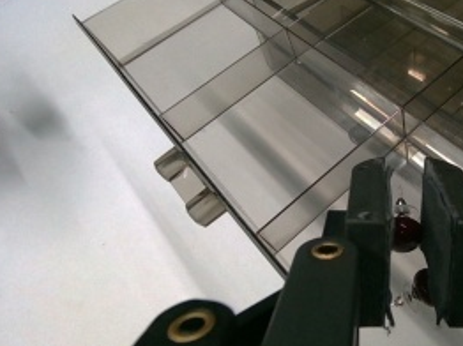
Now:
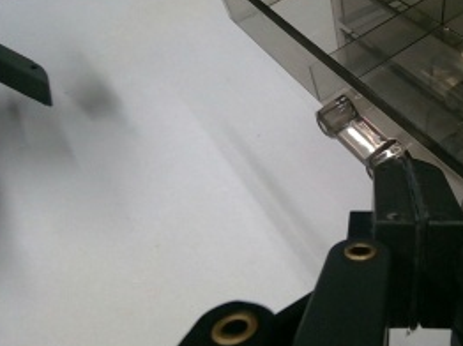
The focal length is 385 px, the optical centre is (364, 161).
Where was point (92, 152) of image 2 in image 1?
[40, 167]
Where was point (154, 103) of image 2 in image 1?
[97, 116]
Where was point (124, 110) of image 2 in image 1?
[69, 125]
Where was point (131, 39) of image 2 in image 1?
[73, 58]
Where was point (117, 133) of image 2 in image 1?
[63, 147]
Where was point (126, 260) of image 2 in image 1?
[76, 260]
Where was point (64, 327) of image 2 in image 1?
[20, 325]
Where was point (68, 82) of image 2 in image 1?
[12, 103]
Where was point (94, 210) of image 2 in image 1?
[44, 220]
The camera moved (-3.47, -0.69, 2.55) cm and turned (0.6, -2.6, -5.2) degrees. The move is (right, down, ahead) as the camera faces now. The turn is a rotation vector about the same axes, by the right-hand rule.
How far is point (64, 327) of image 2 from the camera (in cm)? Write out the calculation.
In image 1: (20, 325)
Lens distortion: small
With the camera's turn undone = (20, 325) rotated by (-0.6, 2.6, 5.2) degrees = (36, 293)
Shift in y = 293 - 327 = -34 px
Pixels from centre = 293 - 161 = 132 px
Depth = (focal length × move down - pixels from centre × move ahead) / shift = (385 × (-0.69) - 132 × 2.55) / (-34) = (-265.65 - 336.6) / (-34) = -602.25 / (-34) = 17.7 cm
